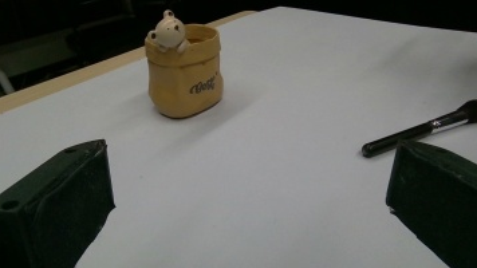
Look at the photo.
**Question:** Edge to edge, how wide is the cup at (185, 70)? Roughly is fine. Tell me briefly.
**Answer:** Around 3 in across.

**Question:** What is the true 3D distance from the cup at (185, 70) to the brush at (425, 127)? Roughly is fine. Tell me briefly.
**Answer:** Estimated: 9 in.

